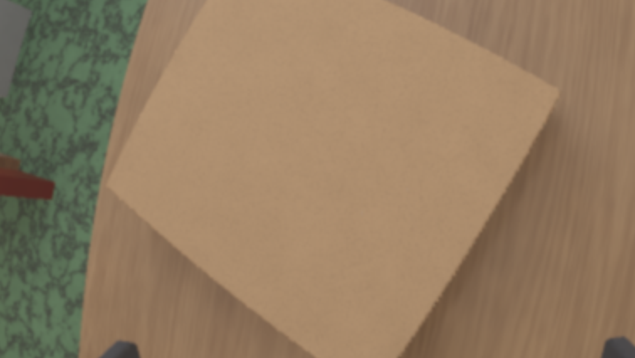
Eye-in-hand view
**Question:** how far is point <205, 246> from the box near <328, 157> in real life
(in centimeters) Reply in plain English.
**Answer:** The distance from the box near <328, 157> to point <205, 246> is 9 cm.

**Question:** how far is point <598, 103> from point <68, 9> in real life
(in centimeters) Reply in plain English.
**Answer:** The distance from point <68, 9> to point <598, 103> is 182 cm.

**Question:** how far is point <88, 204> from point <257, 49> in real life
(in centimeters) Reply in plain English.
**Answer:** The distance from point <257, 49> to point <88, 204> is 134 cm.

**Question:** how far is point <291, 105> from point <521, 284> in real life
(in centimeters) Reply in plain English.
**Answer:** The distance from point <521, 284> to point <291, 105> is 17 cm.

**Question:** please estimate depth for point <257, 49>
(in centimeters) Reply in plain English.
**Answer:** The distance between the camera and point <257, 49> comes out to 29 cm.

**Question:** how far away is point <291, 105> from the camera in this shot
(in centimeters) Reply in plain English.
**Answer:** Point <291, 105> has a depth from the camera of 28 cm.

